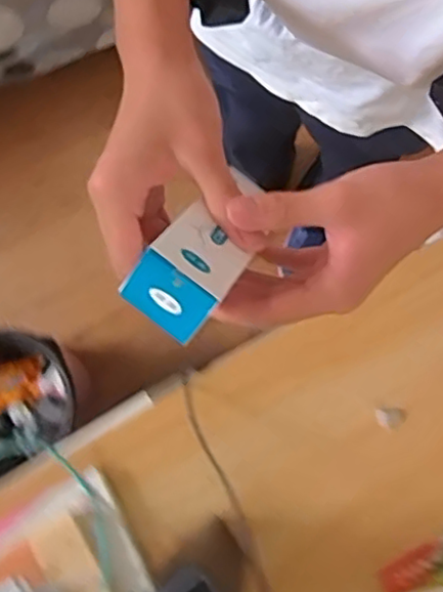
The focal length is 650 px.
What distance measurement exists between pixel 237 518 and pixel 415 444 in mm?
170

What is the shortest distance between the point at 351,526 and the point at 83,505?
23.0 centimetres

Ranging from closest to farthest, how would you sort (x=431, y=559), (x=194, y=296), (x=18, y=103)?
(x=194, y=296) → (x=431, y=559) → (x=18, y=103)

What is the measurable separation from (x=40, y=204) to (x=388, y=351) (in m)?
1.149

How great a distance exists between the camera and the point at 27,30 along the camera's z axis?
4.340 feet

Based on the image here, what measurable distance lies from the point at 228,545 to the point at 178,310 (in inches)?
11.95

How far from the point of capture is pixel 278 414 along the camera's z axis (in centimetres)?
60.3

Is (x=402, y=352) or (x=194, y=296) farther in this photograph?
(x=402, y=352)

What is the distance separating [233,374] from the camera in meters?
0.620

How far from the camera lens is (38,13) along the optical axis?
128.1 cm

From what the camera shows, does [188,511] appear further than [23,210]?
No

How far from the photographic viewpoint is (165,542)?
0.591 m

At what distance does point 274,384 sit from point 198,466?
0.311ft

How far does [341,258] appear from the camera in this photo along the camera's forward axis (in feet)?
1.215

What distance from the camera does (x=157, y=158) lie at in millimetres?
366

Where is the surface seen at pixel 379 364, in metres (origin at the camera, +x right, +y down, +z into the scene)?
(0.147, 0.060, 0.605)

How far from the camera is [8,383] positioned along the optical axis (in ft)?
4.404

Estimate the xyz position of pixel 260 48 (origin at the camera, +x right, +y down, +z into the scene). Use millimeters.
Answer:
(34, -218, 542)

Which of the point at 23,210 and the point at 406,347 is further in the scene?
the point at 23,210

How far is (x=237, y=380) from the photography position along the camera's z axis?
61.8 centimetres

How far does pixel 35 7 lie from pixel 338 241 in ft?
3.729

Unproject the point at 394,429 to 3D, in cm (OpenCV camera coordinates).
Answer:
(15.8, 11.7, 60.3)

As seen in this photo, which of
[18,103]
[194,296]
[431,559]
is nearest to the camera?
[194,296]
